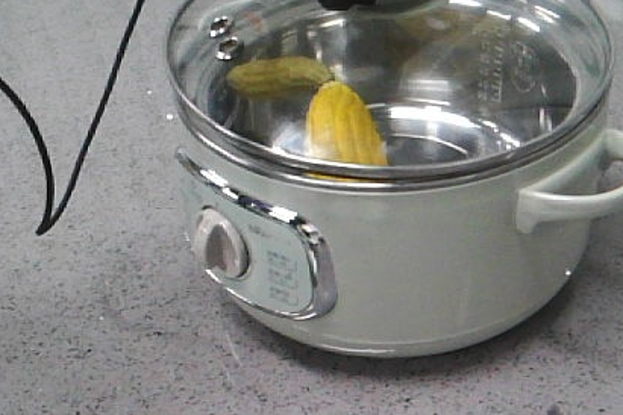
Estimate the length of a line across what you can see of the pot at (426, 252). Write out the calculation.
Actual span ≈ 22.5 cm
Edge pixels: (183, 180), (619, 131)
Span in the image = √((619 - 183)² + (180 - 131)²) = 439 px
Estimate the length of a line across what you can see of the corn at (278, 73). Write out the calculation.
Actual span ≈ 2.4 cm
Edge pixels: (277, 58), (281, 96)
Span in the image = √((281 - 277)² + (96 - 58)²) = 38 px
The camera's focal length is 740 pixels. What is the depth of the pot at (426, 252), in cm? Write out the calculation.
Depth = focal length × actual span / span in the image = 740 × 22.5 / 439 = 37.9 cm
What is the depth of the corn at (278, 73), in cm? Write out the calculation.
Depth = focal length × actual span / span in the image = 740 × 2.4 / 38 = 46.7 cm
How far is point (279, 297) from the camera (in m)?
0.387
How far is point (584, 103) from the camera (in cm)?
36.8
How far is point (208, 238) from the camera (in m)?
0.380
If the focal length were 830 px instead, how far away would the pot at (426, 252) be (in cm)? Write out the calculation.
Depth = focal length × actual span / span in the image = 830 × 22.5 / 439 = 42.5 cm
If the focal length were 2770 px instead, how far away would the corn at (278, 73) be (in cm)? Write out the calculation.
Depth = focal length × actual span / span in the image = 2770 × 2.4 / 38 = 174.9 cm
